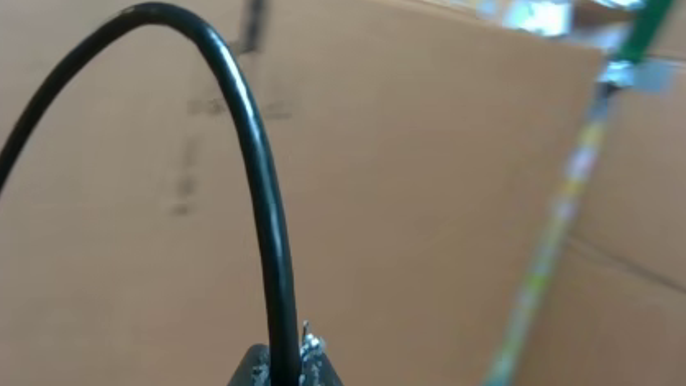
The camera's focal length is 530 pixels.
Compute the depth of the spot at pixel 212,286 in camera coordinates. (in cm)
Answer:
55.7 centimeters.
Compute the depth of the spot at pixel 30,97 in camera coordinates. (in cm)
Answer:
38.8 centimeters.
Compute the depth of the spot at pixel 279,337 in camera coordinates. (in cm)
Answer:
8.6 centimeters.
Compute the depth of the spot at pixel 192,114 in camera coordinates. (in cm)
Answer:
47.8 centimeters.
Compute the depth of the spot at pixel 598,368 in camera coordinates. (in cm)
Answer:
91.0 centimeters.
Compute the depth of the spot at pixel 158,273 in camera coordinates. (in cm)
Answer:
51.0 centimeters.
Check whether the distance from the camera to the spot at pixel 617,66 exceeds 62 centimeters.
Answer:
yes
